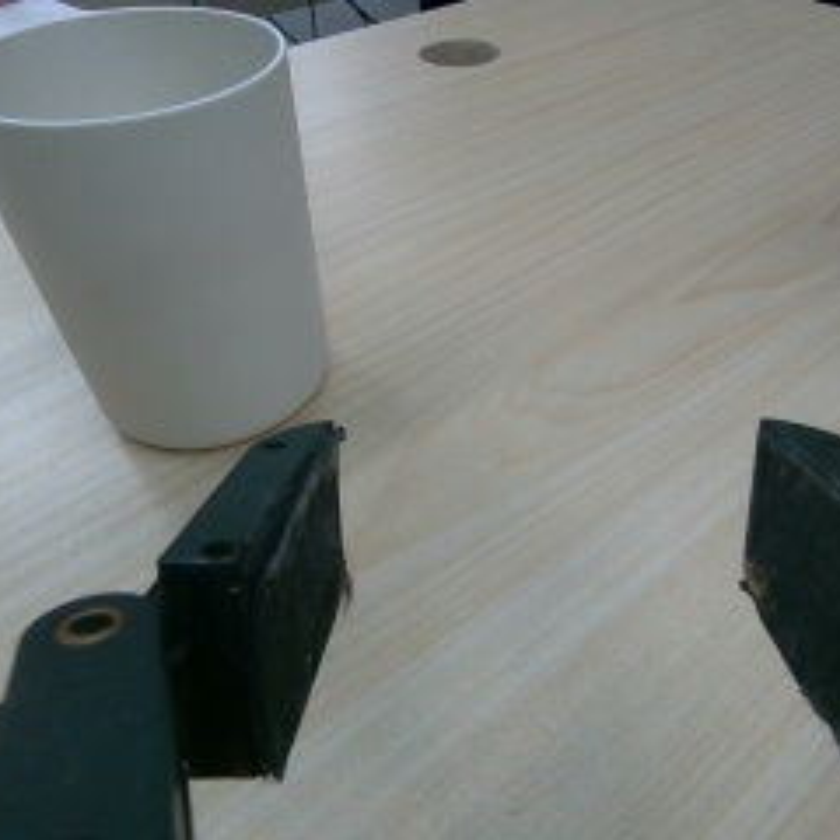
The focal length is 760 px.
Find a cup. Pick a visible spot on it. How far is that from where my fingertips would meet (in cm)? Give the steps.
Where the fingertips would meet: at (551, 470), depth ≈ 11.4 cm
Cup: at (180, 337), depth ≈ 18.7 cm
Ahead = object depth - fingertip depth = 18.7 - 11.4 = 7.3 cm
Right of the fingertips ≈ -8.5 cm
Down from the fingertips ≈ -2.8 cm
Distance = sqrt(ahead^2 + right^2 + down^2) = sqrt(7.3^2 + (-8.5)^2 + (-2.8)^2) = 11.5 cm
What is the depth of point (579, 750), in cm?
15.5
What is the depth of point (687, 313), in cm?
26.4
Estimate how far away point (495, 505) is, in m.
0.20
